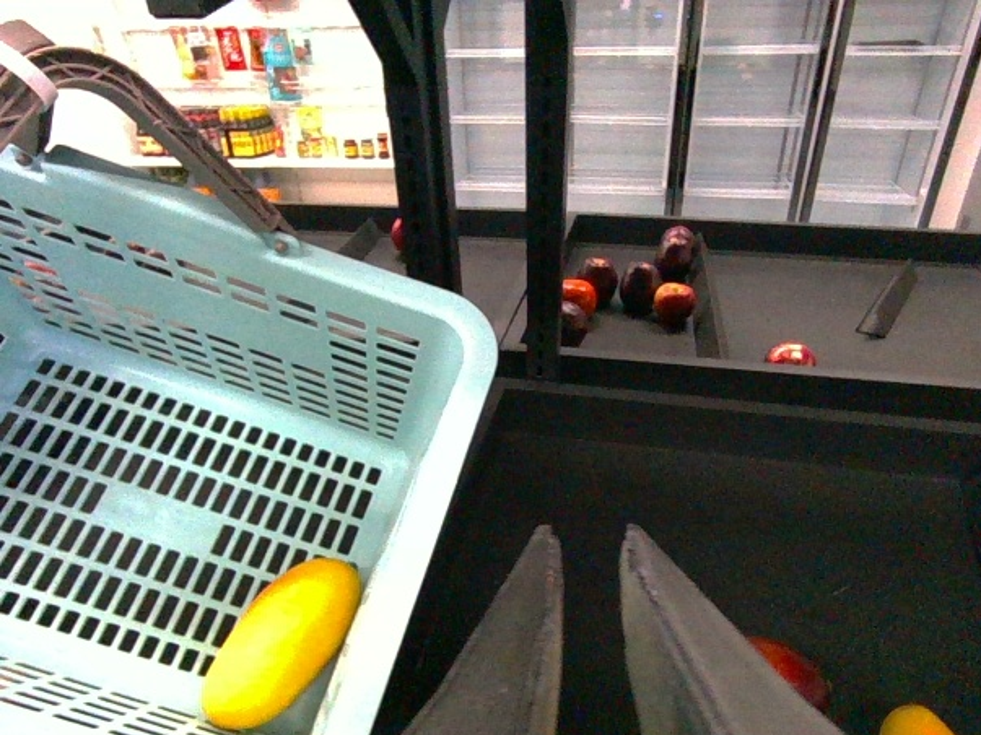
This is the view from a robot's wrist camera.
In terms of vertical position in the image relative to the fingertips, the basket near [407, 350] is further up.
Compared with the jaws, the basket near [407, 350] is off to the left.
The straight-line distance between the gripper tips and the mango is 33.7 centimetres.
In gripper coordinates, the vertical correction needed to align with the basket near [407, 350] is 9.2 centimetres down.
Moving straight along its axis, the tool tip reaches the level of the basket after 25.8 centimetres.
